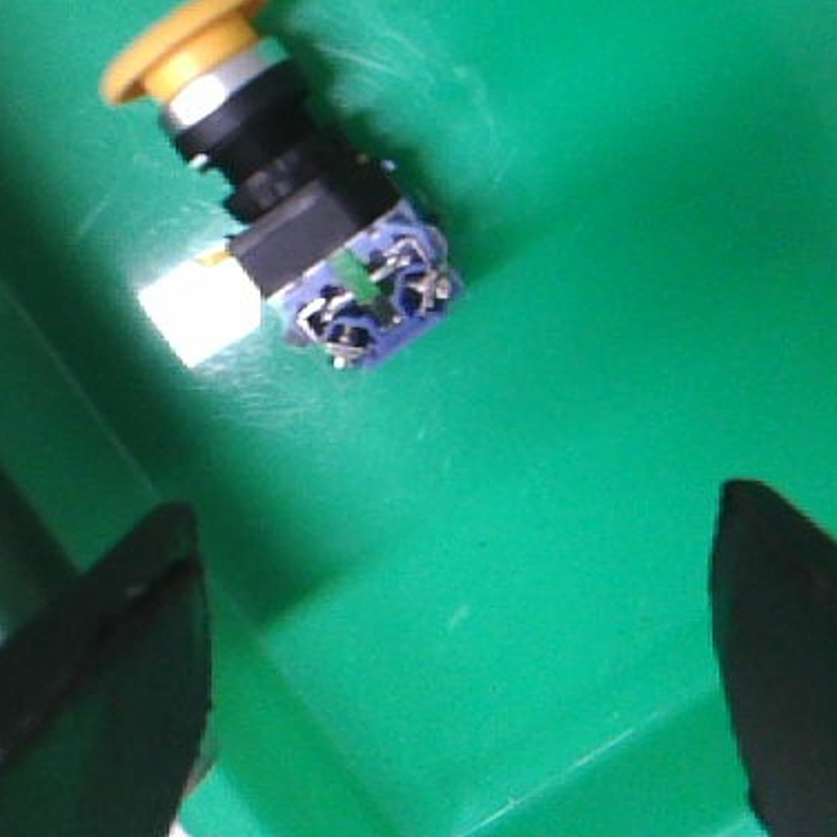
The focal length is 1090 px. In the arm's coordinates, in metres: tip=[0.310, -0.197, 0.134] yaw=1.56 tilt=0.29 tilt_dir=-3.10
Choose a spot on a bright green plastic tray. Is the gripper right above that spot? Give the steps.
Bright green plastic tray: at (762, 74)
Spot straight below the gripper: (478, 382)
Offset right in the picture ≈ 0.062 m
Offset up in the picture ≈ 0.066 m
Picture right, in the arm's axes = (cos(yaw), sin(yaw)) = (cos(1.56), sin(1.56)) = (0.011, 1.000)
Picture up, in the arm's axes = (-sin(yaw), cos(yaw)) = (-1.000, 0.011)
Move = offset right * picture right + offset up * picture up = 0.062 * (0.011, 1.000) + 0.066 * (-1.000, 0.011) = (-0.065, 0.063) m
Target = tip + move = (0.310, -0.197) + (-0.065, 0.063) = (0.245, -0.134) m
Distance to move = sqrt((-0.065)^2 + 0.063^2) = 0.091 m
Lined up (within 0.02 m)? 0.091 >= 0.02, so no
